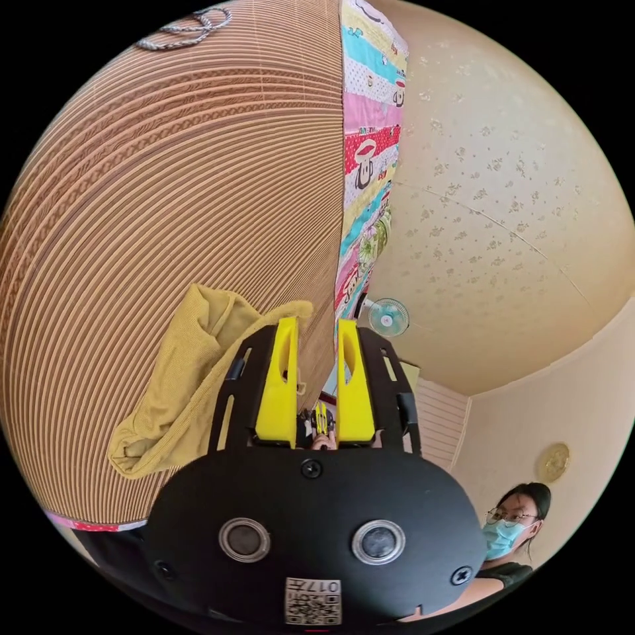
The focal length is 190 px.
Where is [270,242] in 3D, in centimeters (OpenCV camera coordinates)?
(-8.1, -13.3, 28.2)

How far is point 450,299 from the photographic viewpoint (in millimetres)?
1445

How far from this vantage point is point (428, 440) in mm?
2439

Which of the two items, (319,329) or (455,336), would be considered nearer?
(319,329)

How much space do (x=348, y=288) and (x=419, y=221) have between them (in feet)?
2.33

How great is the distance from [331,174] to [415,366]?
293.5 centimetres

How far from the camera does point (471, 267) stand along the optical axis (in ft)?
3.59

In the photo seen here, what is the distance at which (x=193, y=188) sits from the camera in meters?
0.13

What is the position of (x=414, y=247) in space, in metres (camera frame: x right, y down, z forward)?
(0.712, -0.576, 1.237)

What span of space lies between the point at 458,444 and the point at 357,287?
3.35 metres

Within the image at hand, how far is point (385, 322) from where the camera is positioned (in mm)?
1623

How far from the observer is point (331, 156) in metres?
0.30

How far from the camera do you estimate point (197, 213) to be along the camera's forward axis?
0.15 meters

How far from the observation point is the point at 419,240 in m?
1.17

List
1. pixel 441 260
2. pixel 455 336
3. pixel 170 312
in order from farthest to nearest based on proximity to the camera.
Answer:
pixel 455 336 → pixel 441 260 → pixel 170 312

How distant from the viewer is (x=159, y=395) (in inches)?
5.26

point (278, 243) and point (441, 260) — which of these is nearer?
point (278, 243)

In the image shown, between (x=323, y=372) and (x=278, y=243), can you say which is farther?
(x=323, y=372)

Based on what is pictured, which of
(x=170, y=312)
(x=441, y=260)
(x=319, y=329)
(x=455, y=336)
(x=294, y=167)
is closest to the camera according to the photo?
(x=170, y=312)

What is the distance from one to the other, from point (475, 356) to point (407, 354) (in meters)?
0.99

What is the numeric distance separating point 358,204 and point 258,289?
1.778ft

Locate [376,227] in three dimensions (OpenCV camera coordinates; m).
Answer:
(0.343, -0.587, 1.013)

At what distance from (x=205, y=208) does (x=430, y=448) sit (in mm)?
3680
